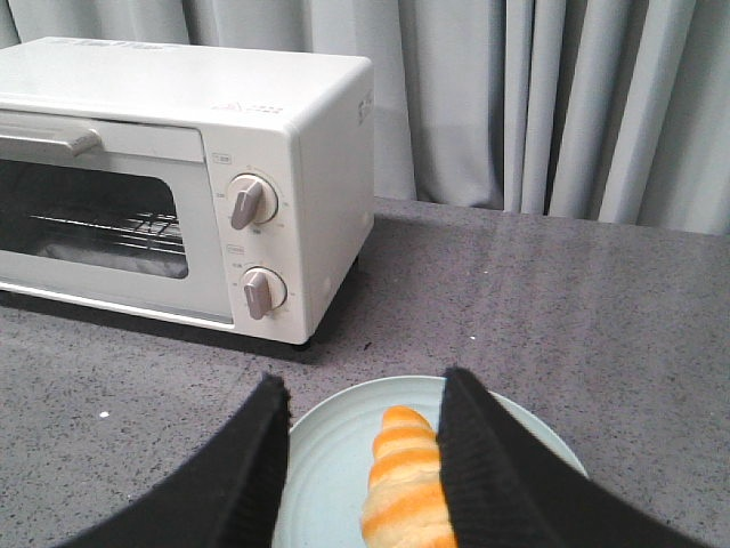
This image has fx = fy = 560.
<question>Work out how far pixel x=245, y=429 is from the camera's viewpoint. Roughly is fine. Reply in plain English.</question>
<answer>Close to 89 millimeters.</answer>
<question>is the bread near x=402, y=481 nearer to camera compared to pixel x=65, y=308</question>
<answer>Yes.</answer>
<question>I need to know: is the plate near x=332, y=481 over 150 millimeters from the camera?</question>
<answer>Yes.</answer>
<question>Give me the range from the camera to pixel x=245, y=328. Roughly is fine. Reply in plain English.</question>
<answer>Roughly 446 millimeters.</answer>
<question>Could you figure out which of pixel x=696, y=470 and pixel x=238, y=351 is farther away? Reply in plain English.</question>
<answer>I think pixel x=238, y=351.</answer>
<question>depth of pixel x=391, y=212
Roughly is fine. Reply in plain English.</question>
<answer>Somewhere near 694 millimeters.</answer>
